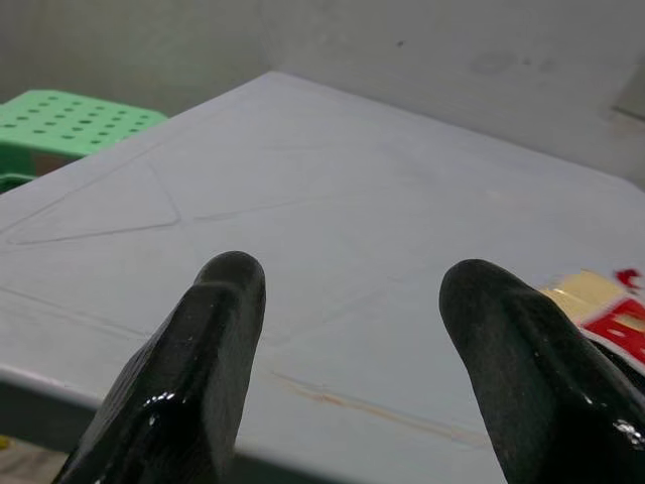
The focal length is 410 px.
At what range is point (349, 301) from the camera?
9.64 inches

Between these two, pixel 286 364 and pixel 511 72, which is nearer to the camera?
pixel 286 364

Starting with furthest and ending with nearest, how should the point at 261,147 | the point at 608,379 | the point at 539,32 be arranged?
the point at 539,32
the point at 261,147
the point at 608,379

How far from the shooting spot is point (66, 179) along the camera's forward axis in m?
0.273

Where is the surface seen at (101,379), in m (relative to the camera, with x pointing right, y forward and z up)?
(-0.089, 0.161, -0.054)

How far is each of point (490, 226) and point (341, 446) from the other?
12.19 inches

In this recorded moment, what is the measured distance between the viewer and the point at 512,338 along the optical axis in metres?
0.071

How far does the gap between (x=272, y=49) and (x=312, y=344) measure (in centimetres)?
78.4

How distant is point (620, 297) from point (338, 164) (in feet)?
0.925

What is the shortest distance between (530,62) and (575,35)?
0.094 meters

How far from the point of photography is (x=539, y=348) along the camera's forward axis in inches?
2.57

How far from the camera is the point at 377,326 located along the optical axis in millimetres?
234

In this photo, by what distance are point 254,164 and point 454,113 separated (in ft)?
2.043

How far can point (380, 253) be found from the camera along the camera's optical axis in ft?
1.005

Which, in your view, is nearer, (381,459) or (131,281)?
(381,459)

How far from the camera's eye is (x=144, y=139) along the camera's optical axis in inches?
14.34

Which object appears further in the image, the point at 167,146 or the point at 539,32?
the point at 539,32

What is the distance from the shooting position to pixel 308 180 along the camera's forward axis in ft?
1.275

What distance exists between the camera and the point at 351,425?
0.177m

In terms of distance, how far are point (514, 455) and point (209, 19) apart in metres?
0.937

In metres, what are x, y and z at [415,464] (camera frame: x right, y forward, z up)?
(0.037, 0.170, -0.092)

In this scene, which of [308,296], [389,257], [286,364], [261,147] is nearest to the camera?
[286,364]

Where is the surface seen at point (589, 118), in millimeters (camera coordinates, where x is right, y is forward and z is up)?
(547, 851, 262)
